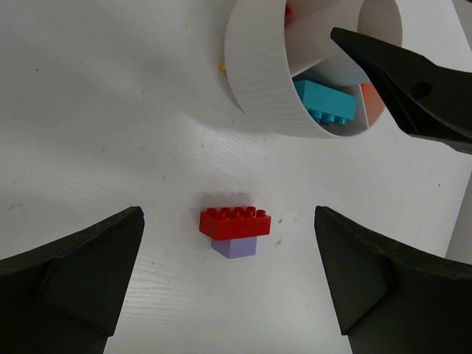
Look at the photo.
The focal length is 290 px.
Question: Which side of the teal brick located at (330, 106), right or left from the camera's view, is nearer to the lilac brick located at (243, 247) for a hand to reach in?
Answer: Left

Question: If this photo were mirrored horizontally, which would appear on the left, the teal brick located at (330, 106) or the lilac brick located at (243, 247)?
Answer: The teal brick

